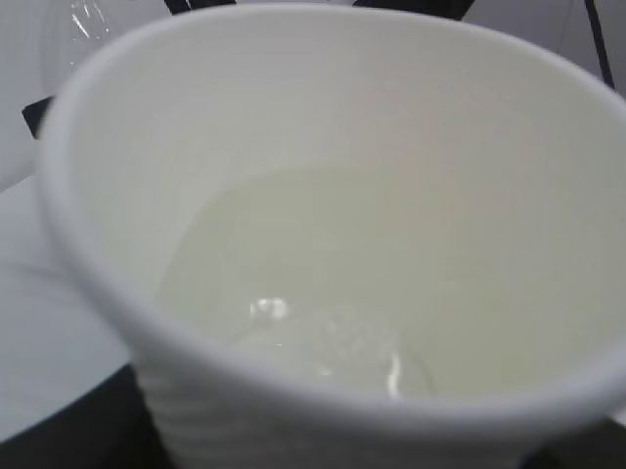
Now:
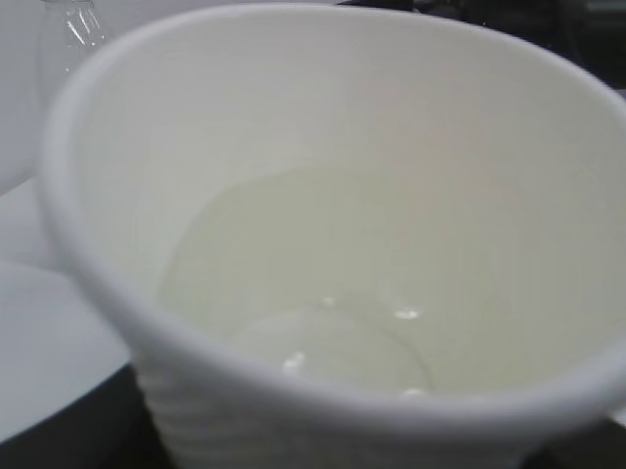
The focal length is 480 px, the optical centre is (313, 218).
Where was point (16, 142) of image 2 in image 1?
[18, 137]
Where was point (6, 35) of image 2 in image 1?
[8, 30]
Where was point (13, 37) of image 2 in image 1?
[15, 32]
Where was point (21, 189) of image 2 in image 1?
[23, 184]
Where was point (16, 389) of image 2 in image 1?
[18, 384]
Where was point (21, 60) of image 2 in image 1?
[23, 55]
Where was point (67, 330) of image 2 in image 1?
[69, 326]
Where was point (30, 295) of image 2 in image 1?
[33, 291]
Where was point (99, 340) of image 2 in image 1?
[101, 336]
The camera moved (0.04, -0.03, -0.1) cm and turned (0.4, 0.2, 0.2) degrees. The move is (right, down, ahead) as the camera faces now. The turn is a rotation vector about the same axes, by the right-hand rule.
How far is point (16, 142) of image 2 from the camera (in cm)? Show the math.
In image 1: (18, 137)
Lens distortion: small
With the camera's turn undone = (18, 137) rotated by (-0.4, -0.2, -0.2) degrees = (16, 141)
Parallax in y = 141 − 142 = -1 px, too small to triangulate
Depth by eye ≈ 50.9 cm
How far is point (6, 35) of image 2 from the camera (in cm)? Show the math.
In image 1: (8, 30)
Lens distortion: small
With the camera's turn undone = (8, 30) rotated by (-0.4, -0.2, -0.2) degrees = (6, 35)
Parallax in x = 6 − 6 = 0 px, too small to triangulate
Depth by eye ≈ 47.7 cm
